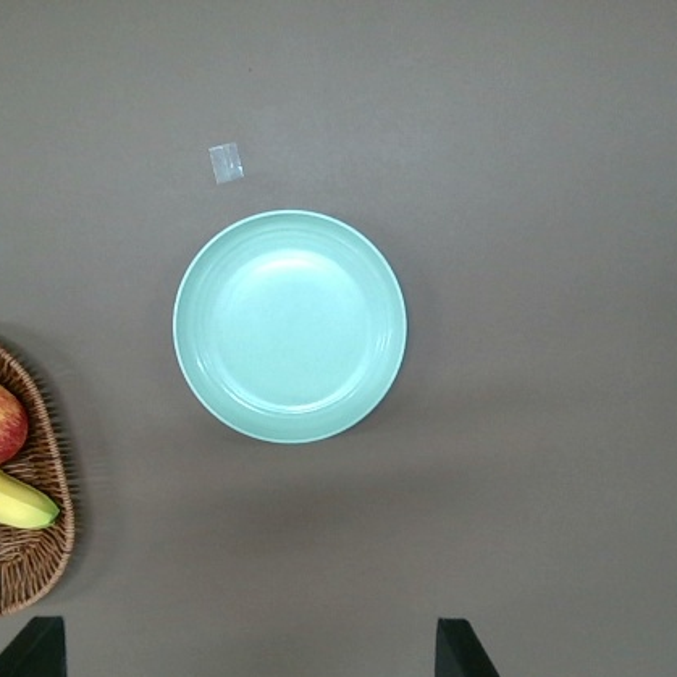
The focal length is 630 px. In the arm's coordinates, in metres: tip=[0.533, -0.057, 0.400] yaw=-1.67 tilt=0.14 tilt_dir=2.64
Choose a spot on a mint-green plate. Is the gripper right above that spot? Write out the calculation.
Mint-green plate: pixel (290, 315)
Spot straight below the gripper: (305, 367)
Gap right in the picture ≈ -0.014 m
Gap up in the picture ≈ 0.045 m
Picture right, in the arm's axes = (cos(yaw), sin(yaw)) = (cos(-1.67), sin(-1.67)) = (-0.099, -0.995)
Picture up, in the arm's axes = (-sin(yaw), cos(yaw)) = (0.995, -0.099)
Move = gap right × picture right + gap up × picture up = -0.014 × (-0.099, -0.995) + 0.045 × (0.995, -0.099) = (0.046, 0.009) m
Goal = tip + move = (0.533, -0.057) + (0.046, 0.009) = (0.579, -0.048) m
Length of the move = √(0.046² + 0.009²) = 0.047 m
Lined up (within 0.02 m)? 0.047 ≥ 0.02, so no
